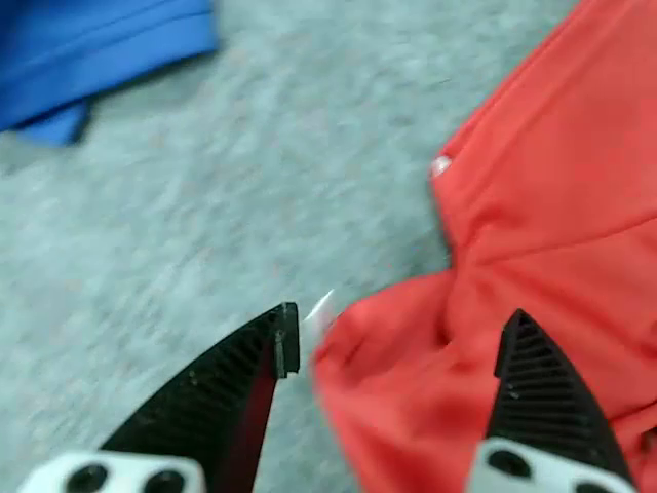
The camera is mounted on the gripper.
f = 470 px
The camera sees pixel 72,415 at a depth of 8.1 inches.
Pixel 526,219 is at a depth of 8.0 inches.
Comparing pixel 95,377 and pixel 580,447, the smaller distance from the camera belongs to pixel 580,447.
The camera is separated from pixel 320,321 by 8.0 inches.
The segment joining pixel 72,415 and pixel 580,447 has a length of 7.9 inches.
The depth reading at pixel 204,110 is 7.2 inches.
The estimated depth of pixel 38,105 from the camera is 7.0 inches.
